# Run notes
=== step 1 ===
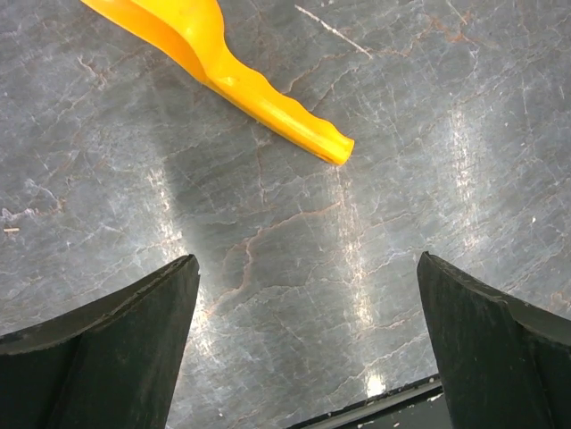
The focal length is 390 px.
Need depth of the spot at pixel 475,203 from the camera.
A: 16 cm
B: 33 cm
B
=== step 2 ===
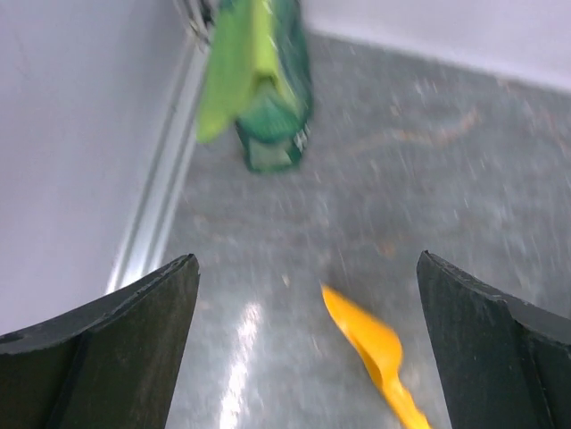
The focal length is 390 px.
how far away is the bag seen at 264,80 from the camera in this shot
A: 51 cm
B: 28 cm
B
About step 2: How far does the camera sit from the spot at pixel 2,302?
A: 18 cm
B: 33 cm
B
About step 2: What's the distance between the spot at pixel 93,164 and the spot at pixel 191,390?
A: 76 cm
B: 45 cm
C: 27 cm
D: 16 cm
C
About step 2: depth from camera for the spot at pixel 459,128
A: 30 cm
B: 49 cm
B
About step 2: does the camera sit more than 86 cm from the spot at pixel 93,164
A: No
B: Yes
A
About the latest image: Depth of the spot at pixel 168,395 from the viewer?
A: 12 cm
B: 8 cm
A
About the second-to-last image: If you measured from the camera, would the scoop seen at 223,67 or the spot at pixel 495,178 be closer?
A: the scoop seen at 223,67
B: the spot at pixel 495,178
A
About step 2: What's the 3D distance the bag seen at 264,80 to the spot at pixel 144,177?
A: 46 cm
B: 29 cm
B
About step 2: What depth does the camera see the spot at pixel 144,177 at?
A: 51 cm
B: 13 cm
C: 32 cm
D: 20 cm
A
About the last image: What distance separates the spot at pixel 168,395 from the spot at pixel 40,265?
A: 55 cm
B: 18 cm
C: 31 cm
C
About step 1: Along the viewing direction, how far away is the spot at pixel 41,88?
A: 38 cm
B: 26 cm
B
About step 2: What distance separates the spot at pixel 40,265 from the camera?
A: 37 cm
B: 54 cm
A
